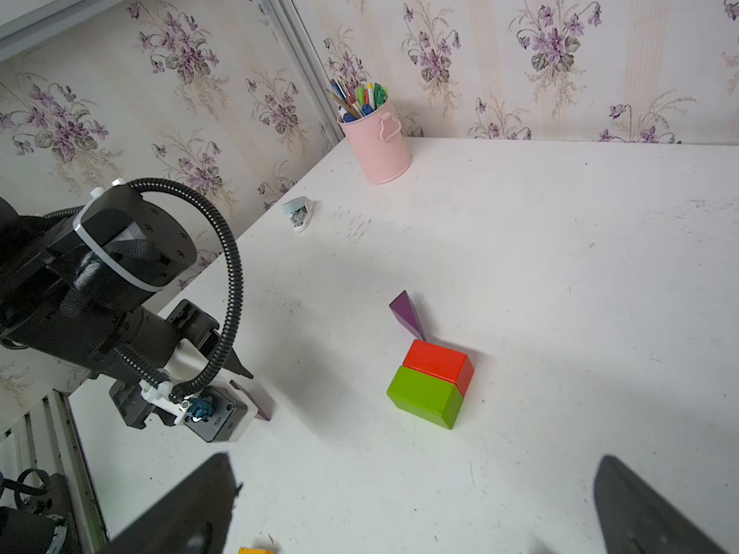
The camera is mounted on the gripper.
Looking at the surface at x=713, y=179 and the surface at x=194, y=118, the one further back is the surface at x=194, y=118.
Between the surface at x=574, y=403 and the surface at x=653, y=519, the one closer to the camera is the surface at x=653, y=519.
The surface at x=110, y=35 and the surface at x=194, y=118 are 15.3 cm apart.
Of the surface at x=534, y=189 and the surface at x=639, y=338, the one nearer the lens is the surface at x=639, y=338.
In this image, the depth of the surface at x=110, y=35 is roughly 61.3 cm.
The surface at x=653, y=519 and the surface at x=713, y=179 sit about 46.8 cm from each other.
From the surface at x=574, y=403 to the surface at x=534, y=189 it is 28.8 cm.
